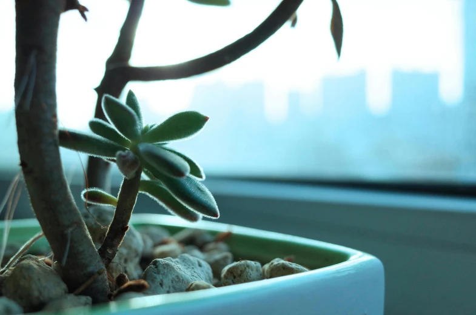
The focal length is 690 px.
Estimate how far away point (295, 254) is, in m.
0.283
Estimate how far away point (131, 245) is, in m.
0.281
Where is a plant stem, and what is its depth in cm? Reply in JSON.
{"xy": [120, 218], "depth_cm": 23.3}
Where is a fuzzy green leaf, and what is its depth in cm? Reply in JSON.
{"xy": [190, 193], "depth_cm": 21.8}
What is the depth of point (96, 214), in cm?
28.7
